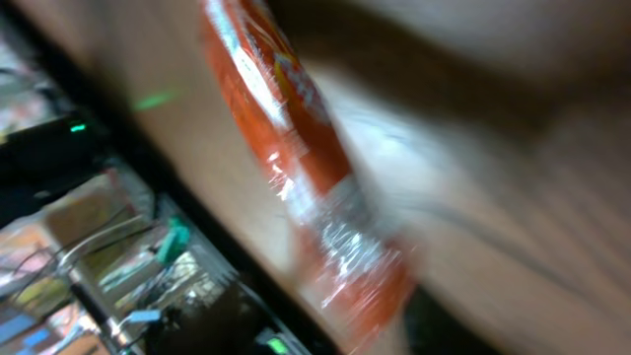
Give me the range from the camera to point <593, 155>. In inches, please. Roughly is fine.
Approx. 4 in

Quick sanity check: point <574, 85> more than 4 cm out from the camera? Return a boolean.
True

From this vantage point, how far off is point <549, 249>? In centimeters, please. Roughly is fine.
Approx. 13 cm

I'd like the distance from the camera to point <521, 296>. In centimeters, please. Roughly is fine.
Approx. 15 cm

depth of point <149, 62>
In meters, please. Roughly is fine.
Approx. 0.24 m

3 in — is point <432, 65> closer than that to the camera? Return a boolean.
False

